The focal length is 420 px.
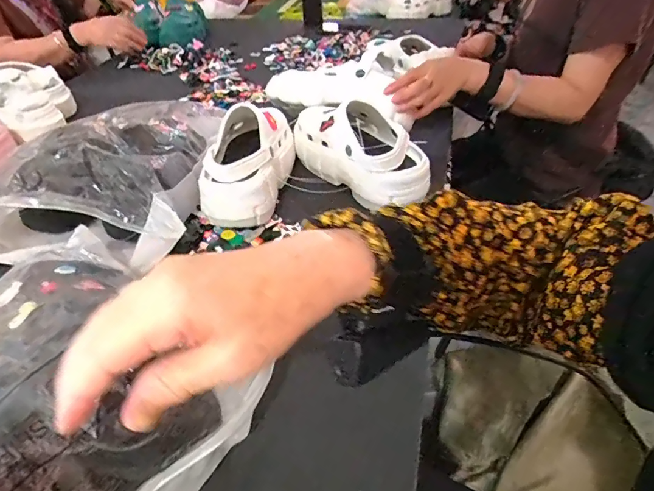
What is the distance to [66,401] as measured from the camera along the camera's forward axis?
17.8 centimetres

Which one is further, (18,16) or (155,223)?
(18,16)

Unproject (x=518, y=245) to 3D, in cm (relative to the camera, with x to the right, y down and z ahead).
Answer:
(12.6, 0.0, 28.5)

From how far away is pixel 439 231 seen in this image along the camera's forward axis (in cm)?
25.9

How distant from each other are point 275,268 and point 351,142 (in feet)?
1.351

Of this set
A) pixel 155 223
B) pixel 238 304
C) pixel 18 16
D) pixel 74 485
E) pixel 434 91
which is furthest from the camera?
pixel 18 16

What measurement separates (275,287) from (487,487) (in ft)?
2.472

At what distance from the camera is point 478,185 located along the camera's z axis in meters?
1.008

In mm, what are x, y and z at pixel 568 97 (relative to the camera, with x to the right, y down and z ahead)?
(414, -254, 744)

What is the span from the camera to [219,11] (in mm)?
2329

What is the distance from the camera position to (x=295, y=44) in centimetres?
127.2

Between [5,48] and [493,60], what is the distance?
1.345 metres

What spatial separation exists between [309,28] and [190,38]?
0.447 m

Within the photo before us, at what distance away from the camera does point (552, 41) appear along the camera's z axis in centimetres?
92.0

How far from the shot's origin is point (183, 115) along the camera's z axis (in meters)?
0.673

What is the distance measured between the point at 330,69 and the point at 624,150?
62.2cm

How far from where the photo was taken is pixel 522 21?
2.935ft

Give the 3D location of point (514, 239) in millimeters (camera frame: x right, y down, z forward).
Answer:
(124, -4, 286)

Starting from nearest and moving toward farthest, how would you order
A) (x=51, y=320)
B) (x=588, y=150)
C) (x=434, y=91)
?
(x=51, y=320) < (x=434, y=91) < (x=588, y=150)

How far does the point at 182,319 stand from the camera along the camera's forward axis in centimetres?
17.8

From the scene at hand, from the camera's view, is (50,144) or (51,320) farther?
(50,144)

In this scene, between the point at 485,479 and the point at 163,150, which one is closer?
the point at 163,150

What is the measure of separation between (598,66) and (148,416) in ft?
2.648
